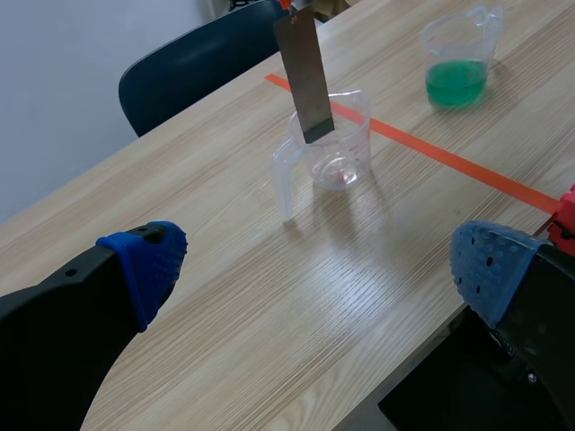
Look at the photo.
Of the strip at (305, 75) and the dark blue chair at (193, 73), the lower depth value goes to the strip.
The camera sees point (260, 283) at a depth of 38 centimeters.
Taking depth into account, the dark blue chair at (193, 73) and the strip at (305, 75) are 50 centimeters apart.
The real-world distance between point (491, 190) and point (162, 26) is approximately 151 centimeters.
From where the picture was taken, point (386, 97) is about 53 centimeters away.
